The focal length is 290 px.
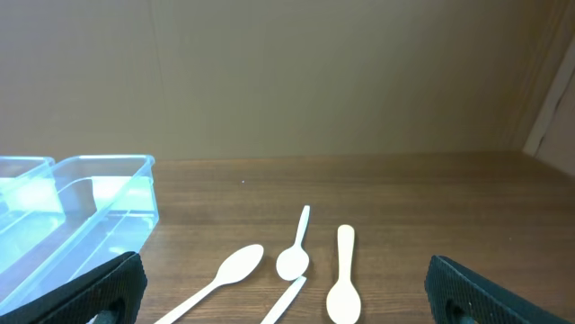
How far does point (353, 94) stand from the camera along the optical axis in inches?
22.76

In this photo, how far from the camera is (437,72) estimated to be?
0.56 metres

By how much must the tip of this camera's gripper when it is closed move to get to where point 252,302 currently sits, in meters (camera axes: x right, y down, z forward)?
(-0.034, 0.112, 0.206)

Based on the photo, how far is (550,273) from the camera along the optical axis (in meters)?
0.33

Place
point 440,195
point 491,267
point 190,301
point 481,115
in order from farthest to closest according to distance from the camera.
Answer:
point 481,115 → point 440,195 → point 491,267 → point 190,301

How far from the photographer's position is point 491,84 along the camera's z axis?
575mm

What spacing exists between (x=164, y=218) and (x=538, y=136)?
0.74 m

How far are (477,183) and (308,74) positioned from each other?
0.36 metres

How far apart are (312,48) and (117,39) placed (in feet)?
1.16

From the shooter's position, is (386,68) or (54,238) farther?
(386,68)

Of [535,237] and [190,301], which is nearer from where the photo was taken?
[190,301]

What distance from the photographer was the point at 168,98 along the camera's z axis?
57.1 cm

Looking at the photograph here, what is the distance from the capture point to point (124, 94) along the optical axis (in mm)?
565

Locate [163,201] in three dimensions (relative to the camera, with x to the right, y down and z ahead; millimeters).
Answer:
(-200, 67, 482)

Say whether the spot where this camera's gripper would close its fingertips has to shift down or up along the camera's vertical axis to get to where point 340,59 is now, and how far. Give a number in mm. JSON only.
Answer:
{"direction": "up", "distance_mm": 225}

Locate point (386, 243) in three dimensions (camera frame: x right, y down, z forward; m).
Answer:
(0.133, 0.108, 0.380)

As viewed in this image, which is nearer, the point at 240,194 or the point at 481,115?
the point at 240,194

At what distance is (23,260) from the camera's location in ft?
1.18

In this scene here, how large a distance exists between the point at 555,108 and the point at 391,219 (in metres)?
0.44

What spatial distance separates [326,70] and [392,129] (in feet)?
0.62

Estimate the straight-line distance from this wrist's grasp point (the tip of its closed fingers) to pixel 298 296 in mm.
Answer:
239

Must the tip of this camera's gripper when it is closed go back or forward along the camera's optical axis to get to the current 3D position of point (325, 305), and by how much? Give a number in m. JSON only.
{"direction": "forward", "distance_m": 0.202}

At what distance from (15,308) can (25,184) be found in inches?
8.61

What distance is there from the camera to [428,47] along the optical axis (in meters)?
0.54

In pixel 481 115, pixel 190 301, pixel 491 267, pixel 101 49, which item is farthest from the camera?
pixel 481 115

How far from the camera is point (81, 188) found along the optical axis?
41.6 cm

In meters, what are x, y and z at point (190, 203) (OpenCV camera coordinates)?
(-0.152, 0.070, 0.472)
